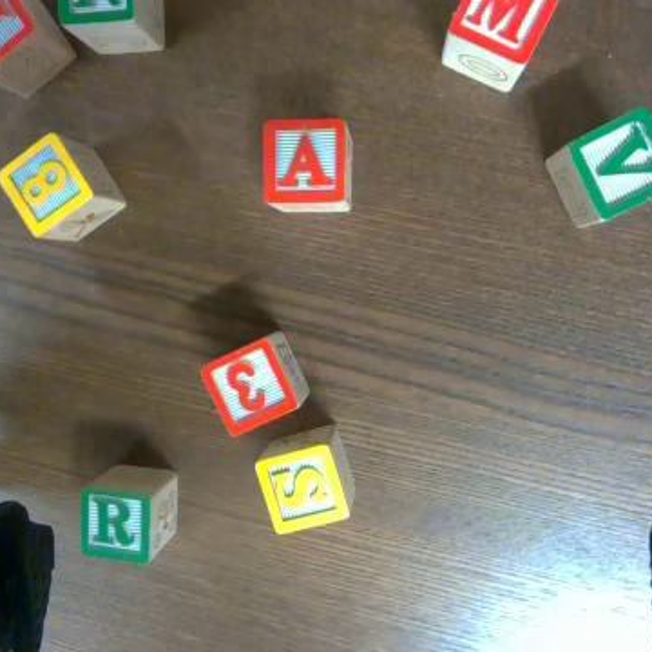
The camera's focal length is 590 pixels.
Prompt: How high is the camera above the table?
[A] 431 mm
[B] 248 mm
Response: [B] 248 mm

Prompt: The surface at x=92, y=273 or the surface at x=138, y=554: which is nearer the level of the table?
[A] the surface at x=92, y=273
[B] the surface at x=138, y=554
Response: [A] the surface at x=92, y=273

